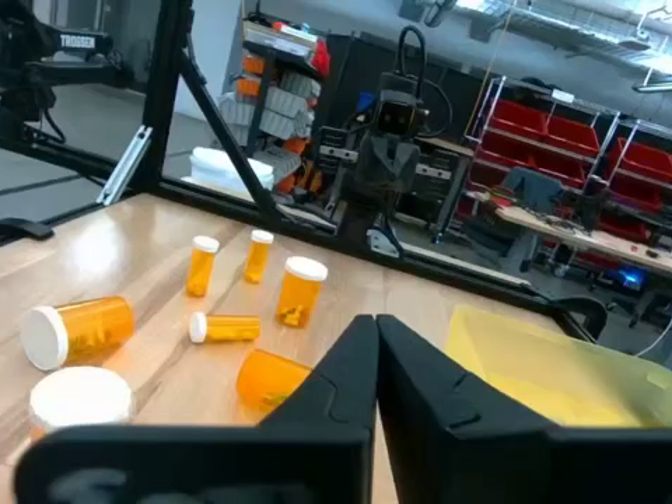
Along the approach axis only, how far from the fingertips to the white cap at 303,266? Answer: Around 34 cm.
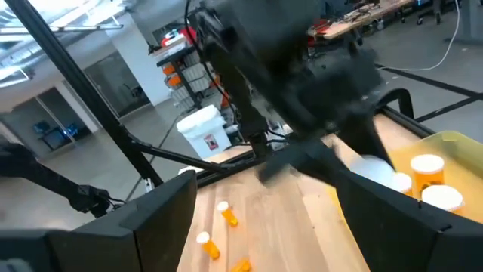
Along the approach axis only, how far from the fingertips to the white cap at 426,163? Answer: Around 27 cm.
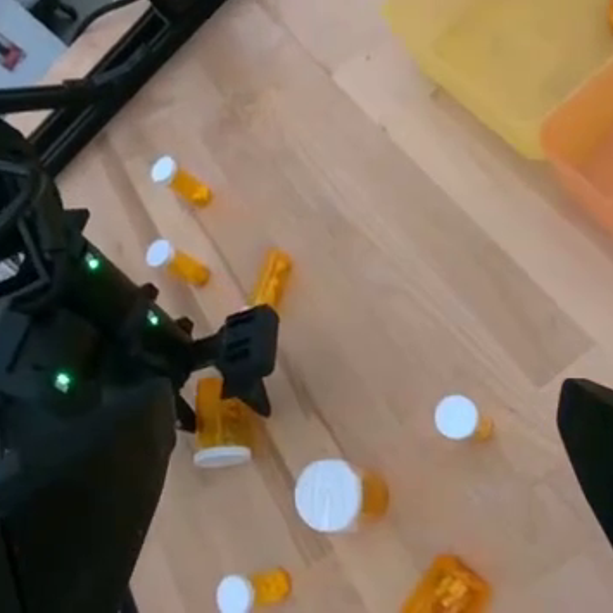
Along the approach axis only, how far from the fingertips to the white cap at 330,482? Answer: Around 20 cm.
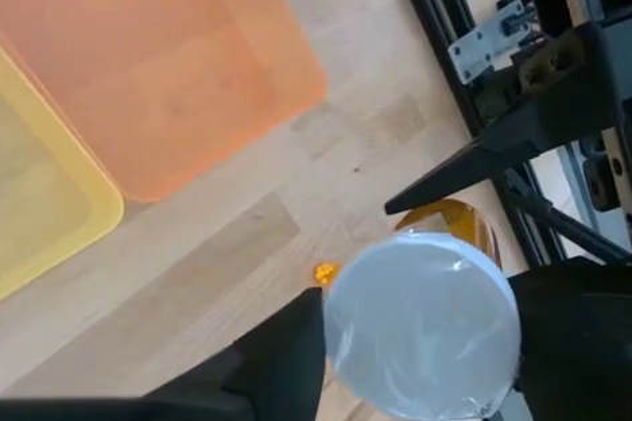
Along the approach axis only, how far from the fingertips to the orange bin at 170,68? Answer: Around 27 cm.
